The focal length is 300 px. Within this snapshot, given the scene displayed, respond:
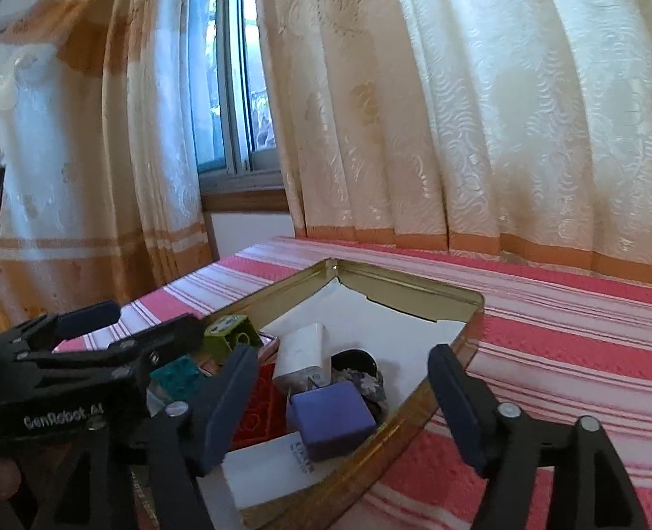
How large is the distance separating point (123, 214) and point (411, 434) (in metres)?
1.17

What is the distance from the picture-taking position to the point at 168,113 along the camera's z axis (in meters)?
0.75

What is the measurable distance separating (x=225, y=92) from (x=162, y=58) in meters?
0.25

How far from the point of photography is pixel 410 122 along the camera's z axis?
1.370 ft

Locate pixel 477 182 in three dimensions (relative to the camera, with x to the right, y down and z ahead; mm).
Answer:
(222, -123, 394)

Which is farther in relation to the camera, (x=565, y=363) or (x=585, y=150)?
(x=585, y=150)

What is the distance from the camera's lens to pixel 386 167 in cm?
49.1

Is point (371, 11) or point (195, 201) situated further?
point (195, 201)

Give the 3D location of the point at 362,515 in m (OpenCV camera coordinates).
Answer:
(0.019, 0.143, 0.128)

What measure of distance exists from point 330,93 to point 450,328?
1.394 ft

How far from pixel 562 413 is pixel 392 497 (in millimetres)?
143

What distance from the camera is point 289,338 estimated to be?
22.2cm

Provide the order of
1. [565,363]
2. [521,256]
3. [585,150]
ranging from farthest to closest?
[521,256]
[585,150]
[565,363]

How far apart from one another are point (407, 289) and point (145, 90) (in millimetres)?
992

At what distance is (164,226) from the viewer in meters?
0.86

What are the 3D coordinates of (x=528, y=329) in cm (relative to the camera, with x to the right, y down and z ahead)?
(21.1, 6.8, 26.0)

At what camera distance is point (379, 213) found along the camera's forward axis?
532mm

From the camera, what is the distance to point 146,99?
73.1cm

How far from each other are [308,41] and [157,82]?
0.56 m

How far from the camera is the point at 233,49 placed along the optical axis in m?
0.75

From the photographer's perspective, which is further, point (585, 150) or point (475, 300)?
point (585, 150)

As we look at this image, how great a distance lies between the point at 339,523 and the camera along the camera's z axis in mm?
124

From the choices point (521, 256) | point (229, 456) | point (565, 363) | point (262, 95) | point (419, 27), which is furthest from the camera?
point (262, 95)
